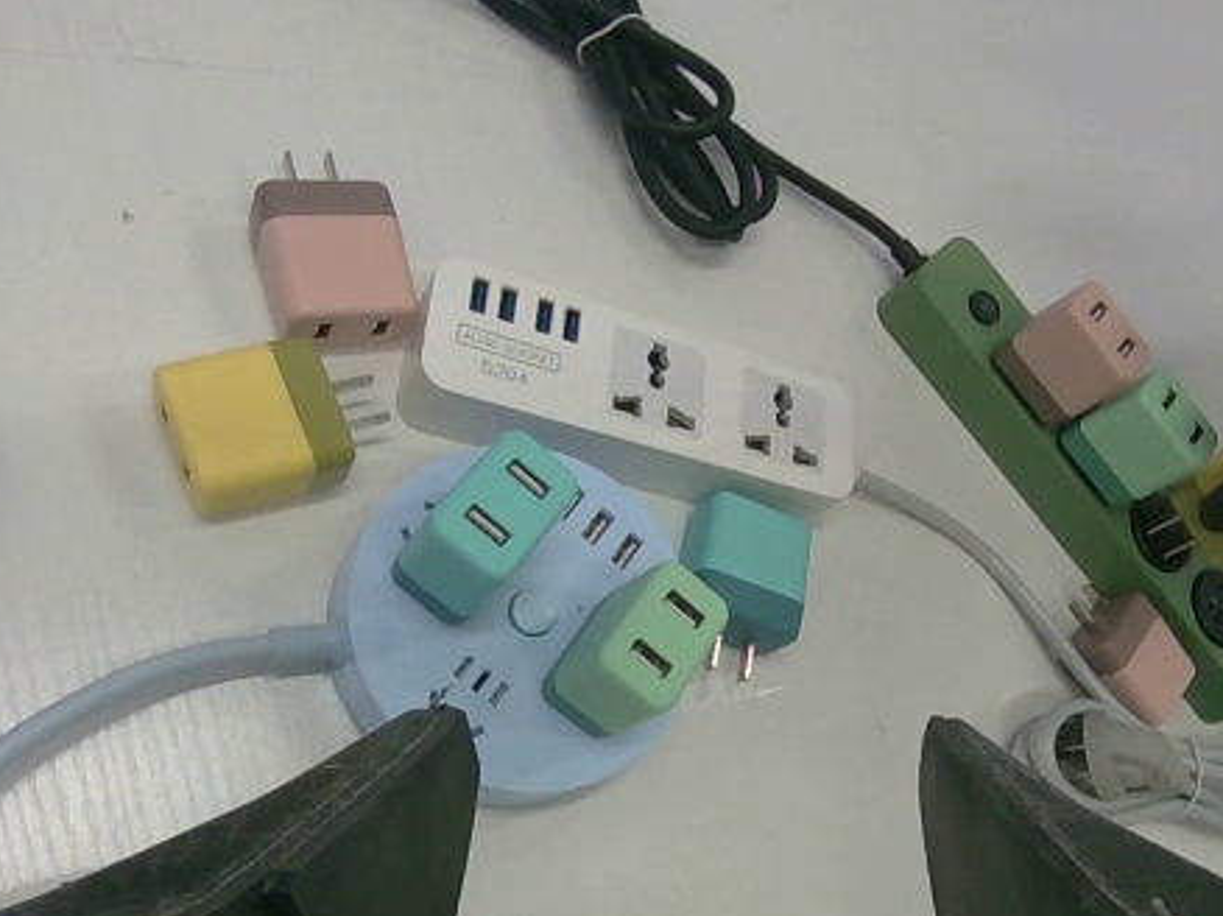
**Question:** Scanning sideways across the image, starting from which edge, left or right, would the yellow plug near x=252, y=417 turn up later?
**Answer:** right

**Question:** If the photo were rotated 180 degrees, would the yellow plug be to the left or right of the green power strip?
**Answer:** right

**Question:** Would it be a mistake to describe the socket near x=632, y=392 as being to the left of the green power strip in this photo?
**Answer:** no

